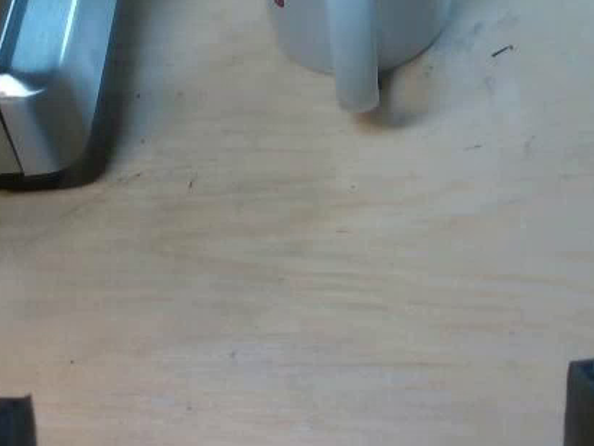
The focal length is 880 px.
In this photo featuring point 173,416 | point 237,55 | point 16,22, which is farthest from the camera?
point 237,55

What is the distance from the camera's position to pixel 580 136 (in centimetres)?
34.3

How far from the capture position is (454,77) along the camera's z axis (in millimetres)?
370

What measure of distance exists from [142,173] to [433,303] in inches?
5.32

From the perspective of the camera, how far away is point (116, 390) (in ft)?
1.03

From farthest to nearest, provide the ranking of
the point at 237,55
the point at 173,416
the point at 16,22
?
the point at 237,55
the point at 16,22
the point at 173,416

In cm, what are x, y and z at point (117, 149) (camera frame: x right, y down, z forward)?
(-7.7, -3.2, 37.8)

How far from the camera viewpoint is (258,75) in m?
0.39

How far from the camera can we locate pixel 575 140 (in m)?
0.34

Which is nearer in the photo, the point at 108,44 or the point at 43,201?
the point at 43,201

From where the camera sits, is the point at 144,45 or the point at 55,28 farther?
the point at 144,45

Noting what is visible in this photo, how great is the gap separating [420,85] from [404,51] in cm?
1.6

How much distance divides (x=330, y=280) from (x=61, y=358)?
104 millimetres

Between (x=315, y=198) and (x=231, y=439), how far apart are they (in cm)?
10.1

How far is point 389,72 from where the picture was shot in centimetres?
37.7

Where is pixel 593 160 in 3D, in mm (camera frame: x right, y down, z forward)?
(111, -23, 336)

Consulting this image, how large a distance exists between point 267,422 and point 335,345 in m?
0.04

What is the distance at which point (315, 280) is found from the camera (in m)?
0.33

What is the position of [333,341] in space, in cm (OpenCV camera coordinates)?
(1.3, 4.2, 31.0)

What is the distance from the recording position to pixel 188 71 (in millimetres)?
397

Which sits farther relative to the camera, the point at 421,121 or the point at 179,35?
the point at 179,35

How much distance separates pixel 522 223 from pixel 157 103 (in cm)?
16.6

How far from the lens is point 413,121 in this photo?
0.36 meters
